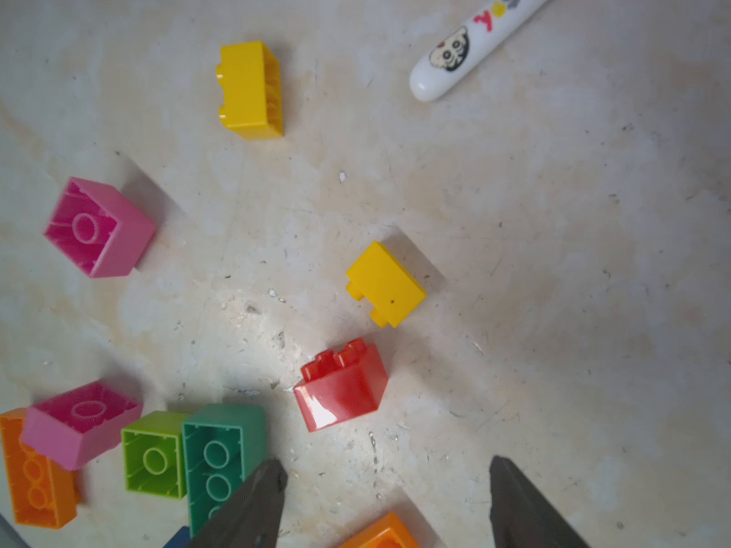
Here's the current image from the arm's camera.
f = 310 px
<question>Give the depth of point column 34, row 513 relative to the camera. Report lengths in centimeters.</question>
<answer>19.2 cm</answer>
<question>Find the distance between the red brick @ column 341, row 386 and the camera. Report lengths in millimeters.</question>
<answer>123 mm</answer>
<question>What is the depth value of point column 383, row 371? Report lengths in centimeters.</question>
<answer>14.5 cm</answer>
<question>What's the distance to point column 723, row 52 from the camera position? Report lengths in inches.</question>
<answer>4.4 in</answer>
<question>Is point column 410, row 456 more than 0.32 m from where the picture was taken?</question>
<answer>Nope</answer>
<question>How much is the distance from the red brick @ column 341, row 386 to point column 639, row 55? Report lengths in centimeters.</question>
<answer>17.1 cm</answer>
